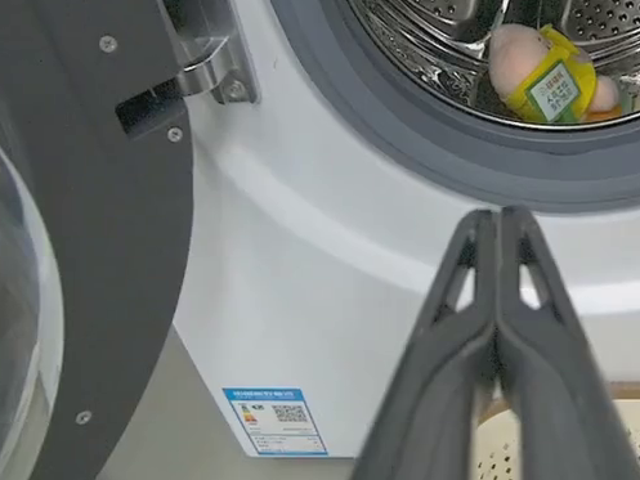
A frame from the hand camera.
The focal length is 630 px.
Between the surface at (205, 218) and the surface at (128, 81), which is at greater depth? Answer: the surface at (205, 218)
Work out which of the surface at (237, 333) and the surface at (451, 191) is closer to the camera. Answer: the surface at (451, 191)
Is the surface at (3, 139) nearer to the camera than the surface at (219, 21), or the other way round? Answer: the surface at (3, 139)
Give me the depth of the surface at (49, 229). I need it in centimetres. No need to be exact. Answer: 33 centimetres
Let me check the distance from the surface at (451, 191) to the surface at (49, 229). I need it in centimetres. No need to be exact. Answer: 22 centimetres
